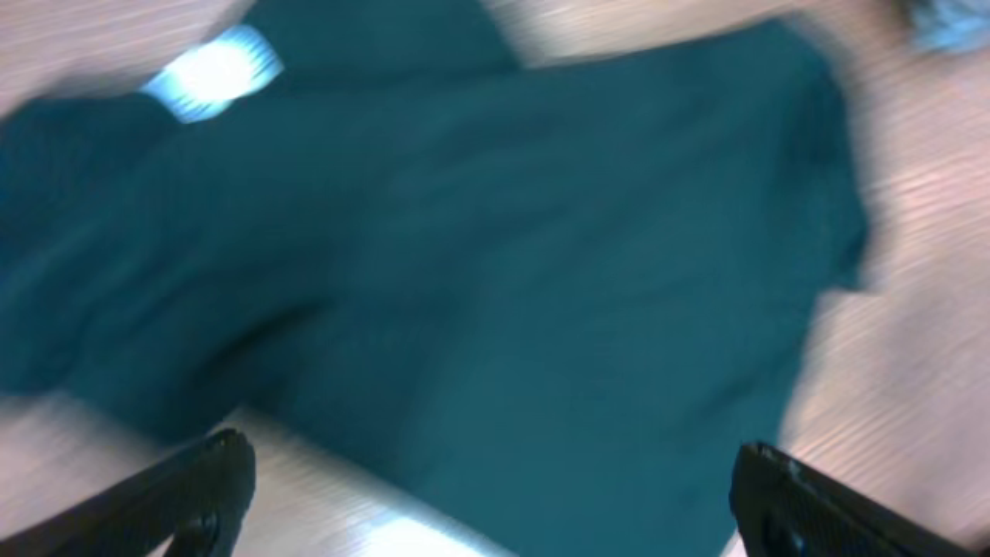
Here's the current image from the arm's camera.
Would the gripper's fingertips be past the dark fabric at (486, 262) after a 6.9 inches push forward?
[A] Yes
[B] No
[B]
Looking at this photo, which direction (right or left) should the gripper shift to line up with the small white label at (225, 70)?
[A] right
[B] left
[B]
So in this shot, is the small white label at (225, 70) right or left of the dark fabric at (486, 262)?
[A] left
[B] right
[A]
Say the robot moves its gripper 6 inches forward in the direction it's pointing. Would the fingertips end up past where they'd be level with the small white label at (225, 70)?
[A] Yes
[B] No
[B]
